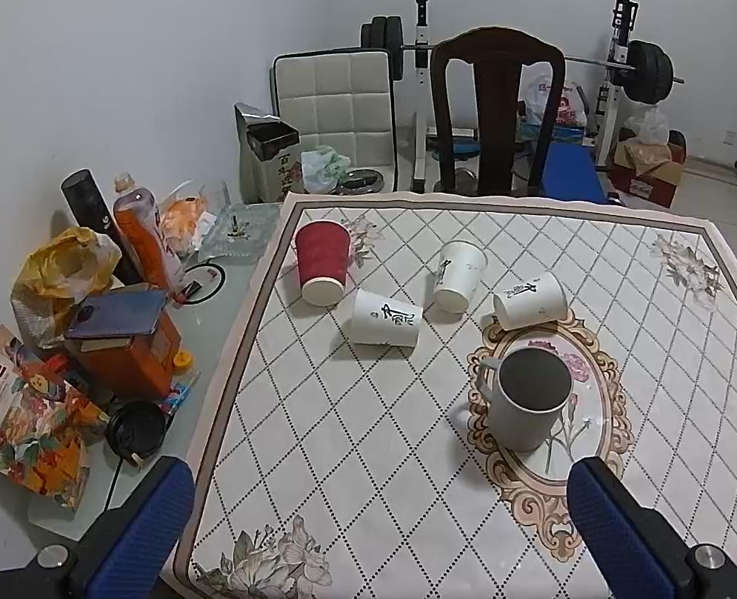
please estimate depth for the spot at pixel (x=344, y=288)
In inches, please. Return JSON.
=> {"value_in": 25.5}
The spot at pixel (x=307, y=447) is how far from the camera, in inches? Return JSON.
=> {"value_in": 20.1}
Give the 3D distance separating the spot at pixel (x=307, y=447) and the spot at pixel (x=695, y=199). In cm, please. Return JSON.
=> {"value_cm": 261.0}
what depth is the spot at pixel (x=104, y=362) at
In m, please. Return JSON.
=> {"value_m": 0.509}
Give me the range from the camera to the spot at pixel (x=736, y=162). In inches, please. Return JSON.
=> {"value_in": 86.9}
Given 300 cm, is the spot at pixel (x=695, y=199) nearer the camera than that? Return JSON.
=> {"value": true}
